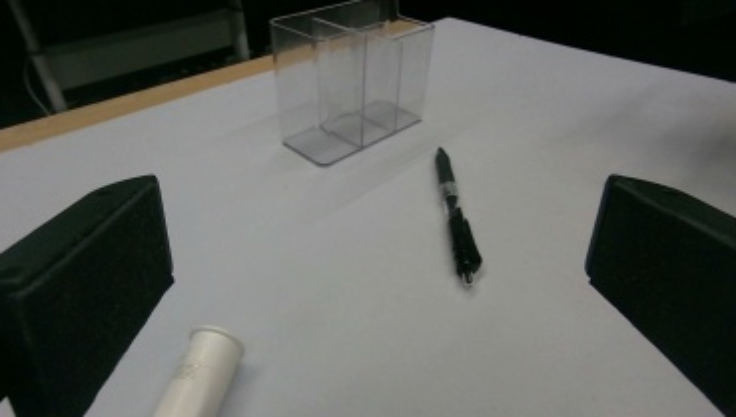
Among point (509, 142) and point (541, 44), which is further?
point (541, 44)

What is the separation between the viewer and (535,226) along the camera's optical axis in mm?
297

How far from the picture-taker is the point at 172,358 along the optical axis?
0.209 metres

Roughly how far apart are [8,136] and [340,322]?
415 millimetres

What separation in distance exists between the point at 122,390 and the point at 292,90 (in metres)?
0.226

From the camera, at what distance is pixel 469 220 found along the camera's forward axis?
0.301 meters

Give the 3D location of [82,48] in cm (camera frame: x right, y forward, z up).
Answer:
(-100.5, 146.8, 56.3)

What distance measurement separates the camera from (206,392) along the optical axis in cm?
17.6

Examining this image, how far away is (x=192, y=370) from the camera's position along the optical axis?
0.180 meters

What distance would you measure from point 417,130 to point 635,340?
0.245 metres

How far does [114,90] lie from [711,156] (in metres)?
2.169

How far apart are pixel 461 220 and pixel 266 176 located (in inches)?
6.07

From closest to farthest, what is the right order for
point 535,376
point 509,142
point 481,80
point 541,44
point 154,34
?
point 535,376 < point 509,142 < point 481,80 < point 541,44 < point 154,34

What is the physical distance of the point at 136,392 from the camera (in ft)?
0.638

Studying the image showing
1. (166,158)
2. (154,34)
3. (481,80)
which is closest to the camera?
(166,158)

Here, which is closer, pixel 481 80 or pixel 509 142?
pixel 509 142

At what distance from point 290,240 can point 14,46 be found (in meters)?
1.705

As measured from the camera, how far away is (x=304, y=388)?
0.199 m

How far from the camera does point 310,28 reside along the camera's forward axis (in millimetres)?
339

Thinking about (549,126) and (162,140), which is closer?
(162,140)

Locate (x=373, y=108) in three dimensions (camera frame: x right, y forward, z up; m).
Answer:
(0.004, 0.354, 0.081)

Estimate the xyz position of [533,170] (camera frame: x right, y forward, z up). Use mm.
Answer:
(132, 352, 30)

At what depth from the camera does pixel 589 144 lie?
388mm
